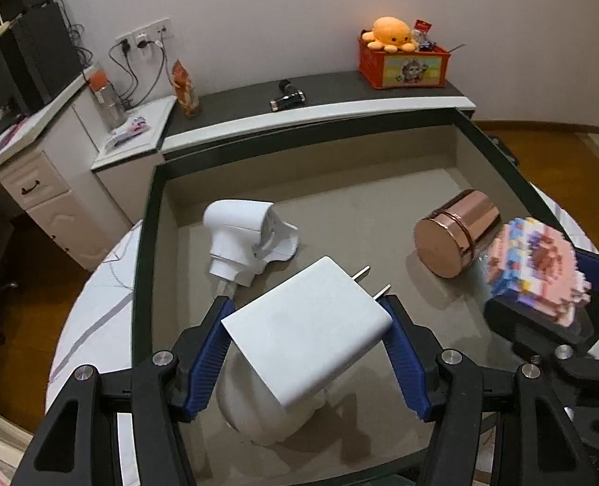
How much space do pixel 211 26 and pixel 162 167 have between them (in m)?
1.002

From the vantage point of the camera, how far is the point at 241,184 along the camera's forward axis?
24.0cm

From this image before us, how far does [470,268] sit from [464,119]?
0.135 metres

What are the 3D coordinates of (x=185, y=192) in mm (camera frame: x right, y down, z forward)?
(-97, -42, 231)

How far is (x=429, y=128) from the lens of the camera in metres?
0.233

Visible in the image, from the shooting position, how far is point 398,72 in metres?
0.896

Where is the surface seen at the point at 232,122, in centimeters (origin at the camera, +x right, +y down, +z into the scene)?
(-22.6, -40.1, 89.1)

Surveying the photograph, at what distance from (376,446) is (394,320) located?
100 millimetres

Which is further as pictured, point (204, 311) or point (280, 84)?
point (280, 84)

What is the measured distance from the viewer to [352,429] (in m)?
0.141

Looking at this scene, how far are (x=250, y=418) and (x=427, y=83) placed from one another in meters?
1.212

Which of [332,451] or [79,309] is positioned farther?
[79,309]

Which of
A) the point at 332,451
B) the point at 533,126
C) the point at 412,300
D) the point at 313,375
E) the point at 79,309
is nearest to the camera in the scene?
the point at 313,375

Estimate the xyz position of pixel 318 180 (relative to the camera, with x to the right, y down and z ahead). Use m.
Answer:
(0.017, -0.055, 0.250)

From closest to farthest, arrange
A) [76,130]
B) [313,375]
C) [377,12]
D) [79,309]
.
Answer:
[313,375], [79,309], [76,130], [377,12]

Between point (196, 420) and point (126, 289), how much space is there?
0.126 meters

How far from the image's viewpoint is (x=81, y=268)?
1122mm

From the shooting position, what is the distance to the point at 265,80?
1064mm

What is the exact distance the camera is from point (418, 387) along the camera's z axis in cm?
6.8

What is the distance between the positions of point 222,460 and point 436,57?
4.045 ft

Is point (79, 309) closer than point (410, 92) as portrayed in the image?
Yes

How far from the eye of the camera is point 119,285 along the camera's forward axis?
21.6cm

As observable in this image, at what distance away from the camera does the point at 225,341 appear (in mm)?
101
